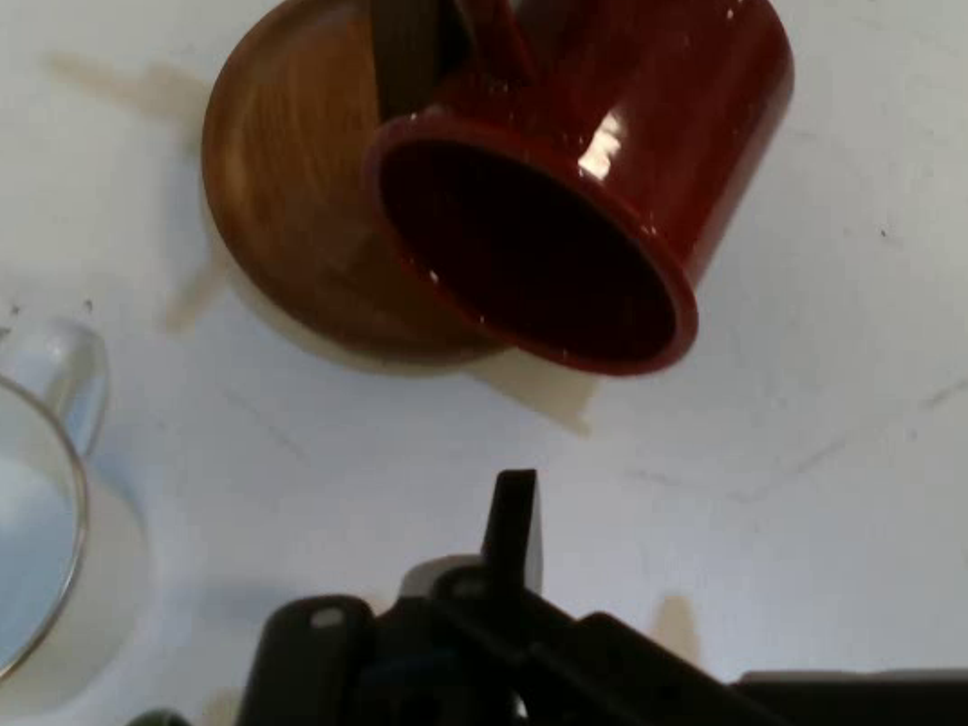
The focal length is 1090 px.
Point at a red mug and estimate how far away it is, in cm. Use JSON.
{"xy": [616, 221], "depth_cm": 25.3}
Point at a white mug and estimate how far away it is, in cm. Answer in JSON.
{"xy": [74, 553], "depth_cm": 26.3}
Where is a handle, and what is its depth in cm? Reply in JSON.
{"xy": [58, 360], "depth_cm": 30.3}
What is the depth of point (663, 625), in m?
0.349
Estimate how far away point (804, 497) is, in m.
0.367
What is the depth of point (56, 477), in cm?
34.1
